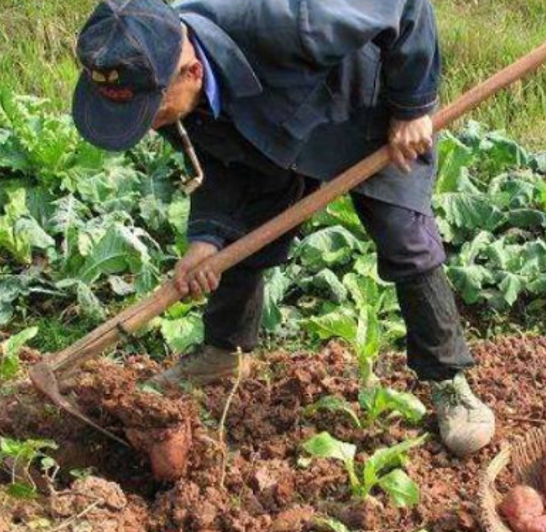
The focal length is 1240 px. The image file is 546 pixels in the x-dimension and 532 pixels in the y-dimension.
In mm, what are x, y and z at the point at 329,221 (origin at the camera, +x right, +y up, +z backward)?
(243, 193, -5344)

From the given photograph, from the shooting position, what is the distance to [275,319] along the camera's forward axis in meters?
4.85

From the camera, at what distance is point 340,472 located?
4.01 metres

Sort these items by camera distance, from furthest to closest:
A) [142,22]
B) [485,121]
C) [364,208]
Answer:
[485,121] → [364,208] → [142,22]

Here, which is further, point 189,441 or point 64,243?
point 64,243

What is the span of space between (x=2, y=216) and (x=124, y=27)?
7.73 ft

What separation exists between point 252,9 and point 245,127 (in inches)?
13.1

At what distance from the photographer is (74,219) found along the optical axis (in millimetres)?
5357

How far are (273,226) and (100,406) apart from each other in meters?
0.92

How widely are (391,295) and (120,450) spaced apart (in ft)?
4.46

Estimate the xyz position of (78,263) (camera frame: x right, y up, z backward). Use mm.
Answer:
(-811, 7, -5231)

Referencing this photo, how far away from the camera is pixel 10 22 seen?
8.37 metres

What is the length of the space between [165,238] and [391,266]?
1789mm

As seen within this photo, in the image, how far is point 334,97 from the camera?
145 inches

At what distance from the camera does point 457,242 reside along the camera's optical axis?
5.37m

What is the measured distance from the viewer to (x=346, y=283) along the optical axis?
16.3 ft

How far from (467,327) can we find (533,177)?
110 centimetres

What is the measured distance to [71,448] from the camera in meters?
4.16

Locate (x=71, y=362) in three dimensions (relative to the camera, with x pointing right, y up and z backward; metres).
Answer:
(-0.65, -0.31, -4.01)

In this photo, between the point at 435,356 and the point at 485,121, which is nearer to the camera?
the point at 435,356

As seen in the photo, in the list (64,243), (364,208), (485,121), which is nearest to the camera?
(364,208)

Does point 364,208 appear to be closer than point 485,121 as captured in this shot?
Yes

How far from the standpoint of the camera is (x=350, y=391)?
441 centimetres
